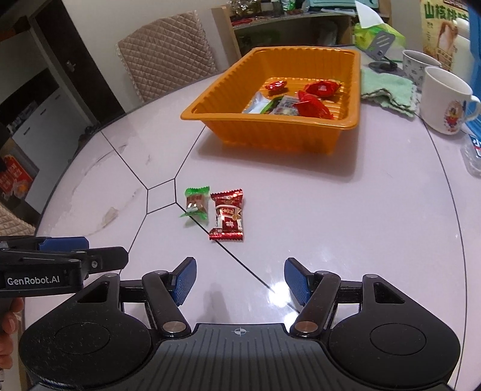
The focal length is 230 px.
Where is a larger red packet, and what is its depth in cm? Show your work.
Position in the image: (228, 201)
Opposite edges: (226, 191), (226, 239)
Apparent size = 239 - 191 = 48 px
Physical size ~ 5.2 cm
Depth = focal length * physical size / apparent size = 230 * 5.2 / 48 = 24.9 cm
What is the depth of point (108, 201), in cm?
32.0
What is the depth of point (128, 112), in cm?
52.4
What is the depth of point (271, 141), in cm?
26.8
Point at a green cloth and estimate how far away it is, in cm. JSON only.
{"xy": [393, 91], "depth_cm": 26.2}
